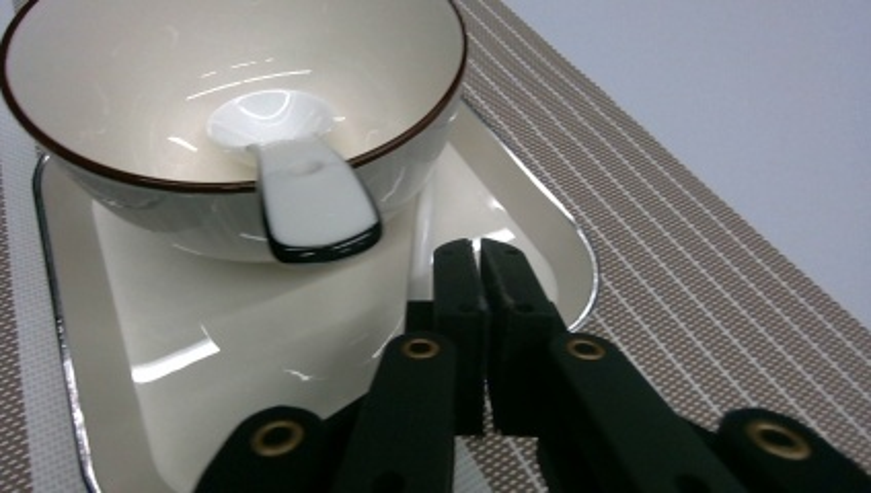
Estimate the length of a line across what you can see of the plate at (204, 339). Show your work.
Actual size ≈ 15.6 cm
Edges: (61, 334), (590, 250)
Apparent size = sqrt((590 - 61)^2 + (334 - 250)^2) = 536 px
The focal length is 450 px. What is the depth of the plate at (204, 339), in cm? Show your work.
Depth = focal length * actual size / apparent size = 450 * 15.6 / 536 = 13.1 cm
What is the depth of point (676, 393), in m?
0.145
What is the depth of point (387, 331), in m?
0.144
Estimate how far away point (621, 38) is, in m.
0.262
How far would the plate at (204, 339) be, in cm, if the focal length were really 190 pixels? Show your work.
Depth = focal length * actual size / apparent size = 190 * 15.6 / 536 = 5.5 cm
